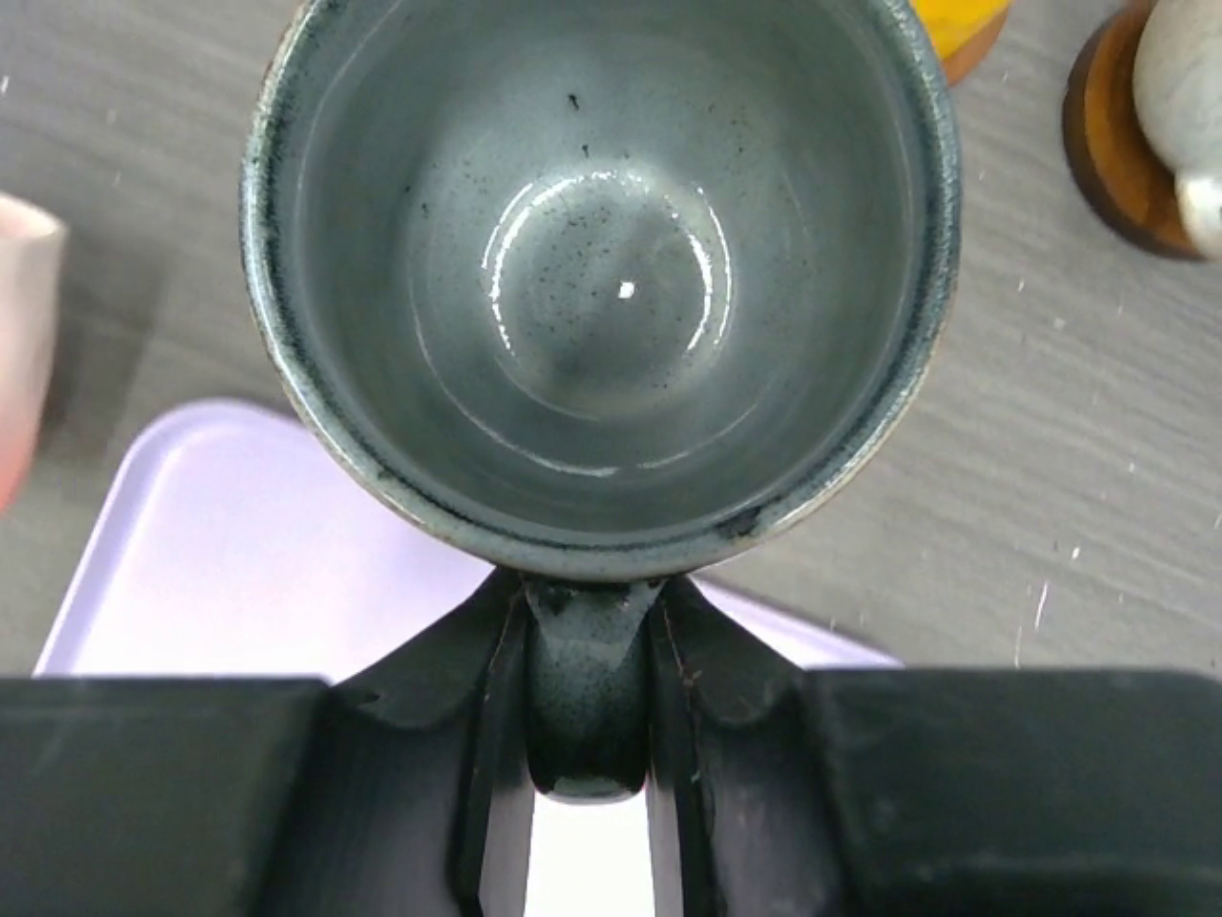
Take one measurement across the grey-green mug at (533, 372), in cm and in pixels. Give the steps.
Actual span: about 7.4 cm
Opposite edges: (279, 372), (925, 372)
Span in the image = 925 - 279 = 646 px
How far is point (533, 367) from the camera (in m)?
0.126
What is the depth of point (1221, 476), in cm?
30.0
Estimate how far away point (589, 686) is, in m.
0.105
